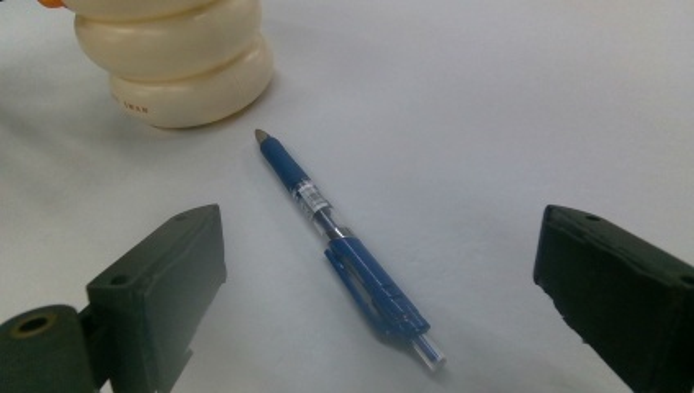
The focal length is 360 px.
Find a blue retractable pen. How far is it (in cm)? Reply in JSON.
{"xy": [344, 246], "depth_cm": 14.0}
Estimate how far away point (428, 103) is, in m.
0.22
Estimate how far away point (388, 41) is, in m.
0.27
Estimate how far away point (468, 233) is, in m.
0.15
